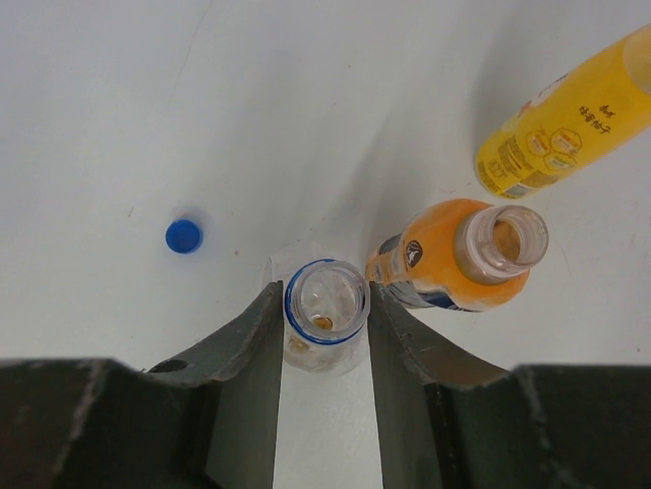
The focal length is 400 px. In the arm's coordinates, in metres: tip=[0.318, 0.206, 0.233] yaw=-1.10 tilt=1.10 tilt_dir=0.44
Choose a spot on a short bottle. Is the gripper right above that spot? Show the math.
Short bottle: at (327, 306)
Where the gripper would land: (326, 292)
Gap right in the image ≈ 0.000 m
Gap up in the image ≈ -0.005 m
Image right, in the arm's axes = (cos(yaw), sin(yaw)) = (cos(-1.10), sin(-1.10)) = (0.454, -0.891)
Image up, in the arm's axes = (-sin(yaw), cos(yaw)) = (0.891, 0.454)
Move = gap right * image right + gap up * image up = 0.000 * (0.454, -0.891) + (-0.005) * (0.891, 0.454) = (-0.004, -0.002) m
Goal = tip + move = (0.318, 0.206) + (-0.004, -0.002) = (0.314, 0.204) m
Distance to move = sqrt((-0.004)^2 + (-0.002)^2) = 0.004 m
Lined up (within 0.02 m)? 0.004 < 0.02, so yes
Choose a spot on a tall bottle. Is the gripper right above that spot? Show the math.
Tall bottle: at (595, 107)
Where the gripper would land: (326, 292)
Gap right in the image ≈ 0.169 m
Gap up in the image ≈ 0.120 m
Image right, in the arm's axes = (cos(yaw), sin(yaw)) = (cos(-1.10), sin(-1.10)) = (0.454, -0.891)
Image up, in the arm's axes = (-sin(yaw), cos(yaw)) = (0.891, 0.454)
Move = gap right * image right + gap up * image up = 0.169 * (0.454, -0.891) + 0.120 * (0.891, 0.454) = (0.184, -0.096) m
Goal = tip + move = (0.318, 0.206) + (0.184, -0.096) = (0.502, 0.110) m
Distance to move = sqrt(0.184^2 + (-0.096)^2) = 0.208 m
Lined up (within 0.02 m)? 0.208 >= 0.02, so no
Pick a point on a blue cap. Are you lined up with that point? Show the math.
Blue cap: at (184, 236)
Where the gripper would land: (326, 292)
Gap right in the image ≈ -0.120 m
Gap up in the image ≈ 0.070 m
Image right, in the arm's axes = (cos(yaw), sin(yaw)) = (cos(-1.10), sin(-1.10)) = (0.454, -0.891)
Image up, in the arm's axes = (-sin(yaw), cos(yaw)) = (0.891, 0.454)
Move = gap right * image right + gap up * image up = -0.120 * (0.454, -0.891) + 0.070 * (0.891, 0.454) = (0.008, 0.139) m
Goal = tip + move = (0.318, 0.206) + (0.008, 0.139) = (0.326, 0.345) m
Distance to move = sqrt(0.008^2 + 0.139^2) = 0.139 m
Lined up (within 0.02 m)? 0.139 >= 0.02, so no
